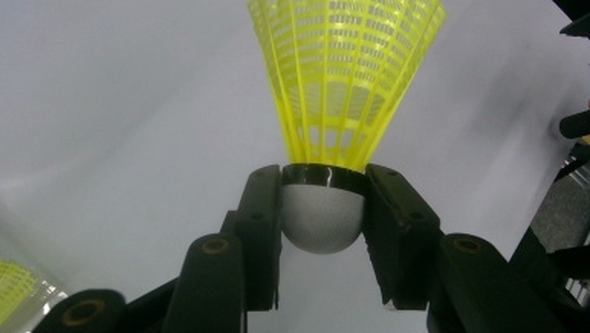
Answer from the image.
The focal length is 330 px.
[request] For the yellow shuttlecock @ (344, 74) and point (182, 17), which is farther from the camera? Reply in plain English.
[reply] Point (182, 17) is the more distant one.
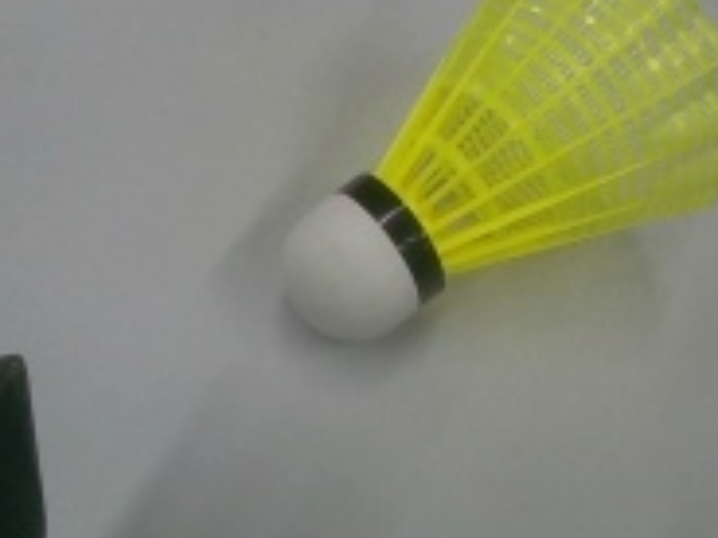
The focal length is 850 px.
[request] For point (384, 44) and the shuttlecock @ (528, 146), which is farther from the camera? Reply in plain English.
[reply] Point (384, 44) is the more distant one.
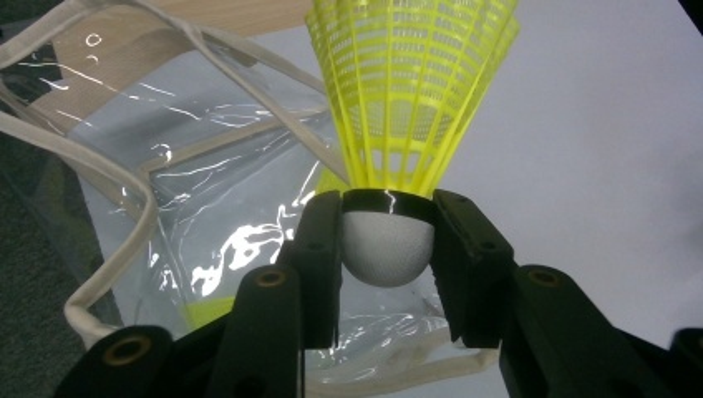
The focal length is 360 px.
[request] For point (231, 35) and point (176, 108), which is farther from the camera? Reply in plain English.
[reply] Point (176, 108) is the more distant one.
